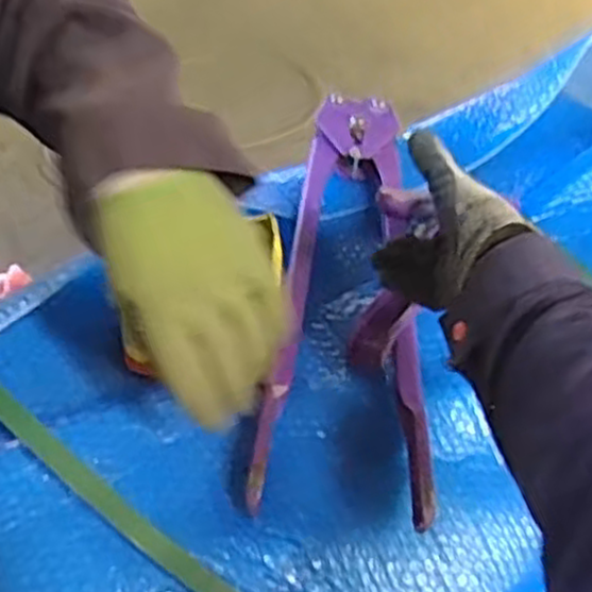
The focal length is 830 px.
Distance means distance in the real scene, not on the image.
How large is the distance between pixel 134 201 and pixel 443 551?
33.0 centimetres

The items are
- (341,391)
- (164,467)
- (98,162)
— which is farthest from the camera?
(341,391)

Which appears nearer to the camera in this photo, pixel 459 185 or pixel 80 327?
pixel 459 185

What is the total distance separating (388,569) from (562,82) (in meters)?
0.60

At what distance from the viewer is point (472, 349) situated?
1.617 feet

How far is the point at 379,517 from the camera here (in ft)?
1.91

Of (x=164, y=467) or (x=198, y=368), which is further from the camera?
(x=164, y=467)

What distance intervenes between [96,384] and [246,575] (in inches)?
7.38

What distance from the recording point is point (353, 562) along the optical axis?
1.865 feet

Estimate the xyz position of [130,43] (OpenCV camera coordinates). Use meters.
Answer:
(-0.101, -0.153, 0.526)

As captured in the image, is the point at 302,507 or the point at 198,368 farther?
the point at 302,507

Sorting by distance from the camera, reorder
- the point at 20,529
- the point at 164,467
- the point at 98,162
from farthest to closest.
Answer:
the point at 164,467 > the point at 20,529 > the point at 98,162

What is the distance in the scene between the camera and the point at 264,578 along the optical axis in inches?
21.42

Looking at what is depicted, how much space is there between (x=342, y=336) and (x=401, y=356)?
57mm

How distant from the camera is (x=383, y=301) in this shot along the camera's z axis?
25.92 inches

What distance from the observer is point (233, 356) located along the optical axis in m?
0.51

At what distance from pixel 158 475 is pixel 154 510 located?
0.03m

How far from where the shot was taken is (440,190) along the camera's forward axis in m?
0.57

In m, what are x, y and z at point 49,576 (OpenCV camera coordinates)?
(-0.154, 0.176, 0.511)

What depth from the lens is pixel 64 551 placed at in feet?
1.72

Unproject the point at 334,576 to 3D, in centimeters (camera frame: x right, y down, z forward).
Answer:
(2.7, 19.5, 56.2)

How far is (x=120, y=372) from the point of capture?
63.9 cm

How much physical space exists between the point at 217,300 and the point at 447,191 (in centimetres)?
18.1
